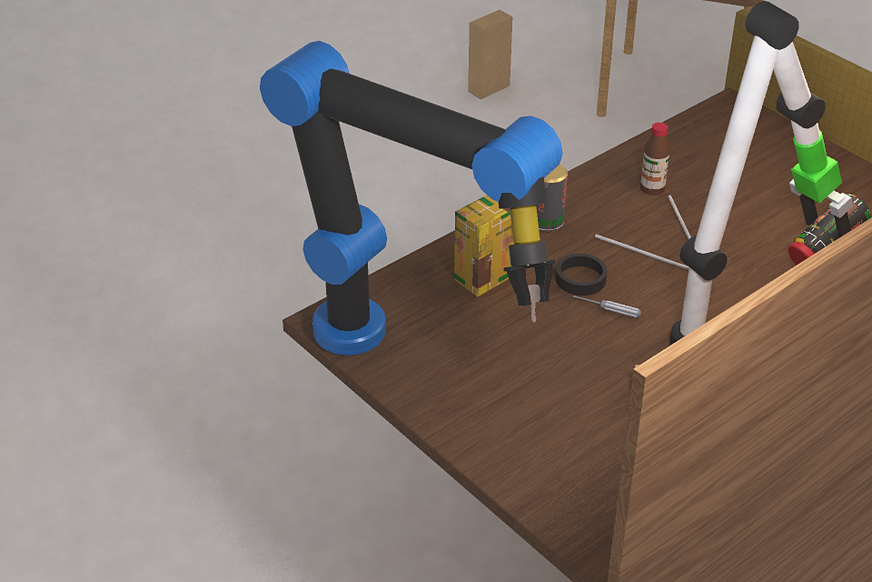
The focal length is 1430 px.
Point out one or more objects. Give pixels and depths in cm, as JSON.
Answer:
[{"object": "box", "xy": [482, 245], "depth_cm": 250.3}]

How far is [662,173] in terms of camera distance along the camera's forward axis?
2.779m

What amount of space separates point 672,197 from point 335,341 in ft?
2.569

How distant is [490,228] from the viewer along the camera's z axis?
2493mm

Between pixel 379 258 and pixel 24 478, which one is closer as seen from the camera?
pixel 24 478

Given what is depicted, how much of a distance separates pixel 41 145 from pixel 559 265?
2.082 metres

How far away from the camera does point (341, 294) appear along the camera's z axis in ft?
7.859

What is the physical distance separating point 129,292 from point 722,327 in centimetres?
214.4

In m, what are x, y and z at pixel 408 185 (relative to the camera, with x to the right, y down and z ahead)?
(-0.077, -0.295, 3.986)

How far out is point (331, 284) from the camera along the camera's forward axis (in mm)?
2365

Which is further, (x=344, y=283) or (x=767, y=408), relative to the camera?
(x=344, y=283)

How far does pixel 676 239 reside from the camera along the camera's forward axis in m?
2.701

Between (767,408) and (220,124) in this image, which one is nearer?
(767,408)

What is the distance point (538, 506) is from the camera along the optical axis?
86.22 inches

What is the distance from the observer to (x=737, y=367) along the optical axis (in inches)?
74.81

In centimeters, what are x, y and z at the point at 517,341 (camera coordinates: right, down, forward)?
(14.1, 8.7, 248.0)

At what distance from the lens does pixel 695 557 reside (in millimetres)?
2134

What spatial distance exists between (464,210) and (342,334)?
0.307 m
